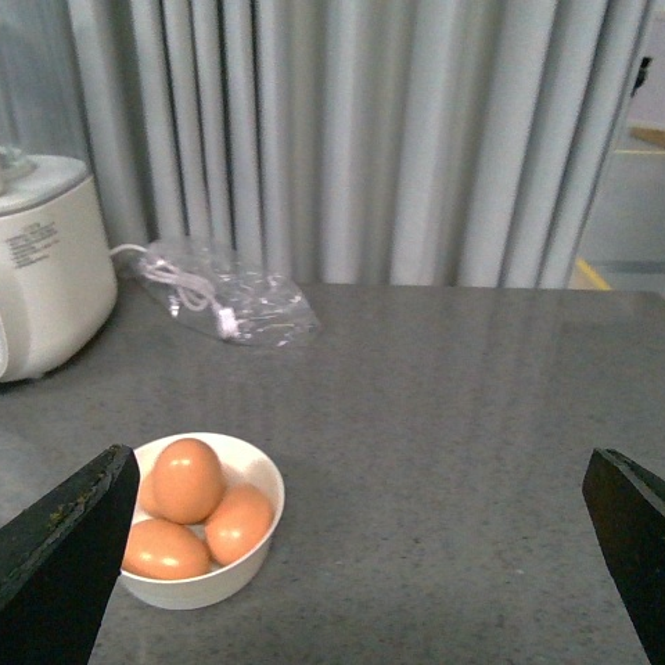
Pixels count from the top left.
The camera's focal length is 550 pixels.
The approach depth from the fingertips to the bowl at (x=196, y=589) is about 11.5 cm.
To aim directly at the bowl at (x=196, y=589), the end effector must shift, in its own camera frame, down.
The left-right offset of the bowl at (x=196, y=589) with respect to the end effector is 6.9 cm left.
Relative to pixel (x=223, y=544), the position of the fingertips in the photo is higher.
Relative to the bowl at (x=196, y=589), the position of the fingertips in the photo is higher.
